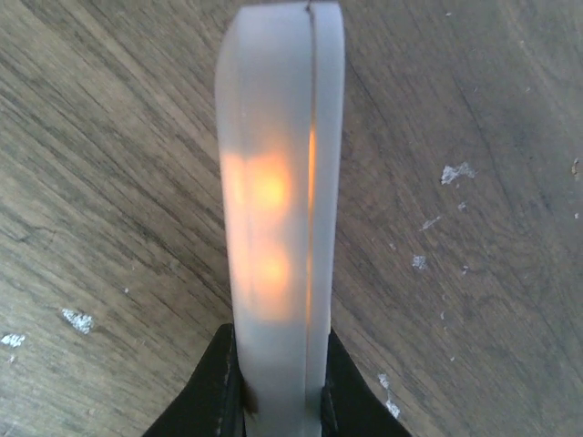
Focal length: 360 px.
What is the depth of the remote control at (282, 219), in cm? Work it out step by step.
Real span ~ 1.8 cm
Edge pixels: (225, 219), (335, 219)
Span in the image = 335 - 225 = 110 px
Depth = focal length * real span / span in the image = 360 * 1.8 / 110 = 5.9 cm
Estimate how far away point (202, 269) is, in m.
0.121
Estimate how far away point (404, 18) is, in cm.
14.8
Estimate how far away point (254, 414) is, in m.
0.075
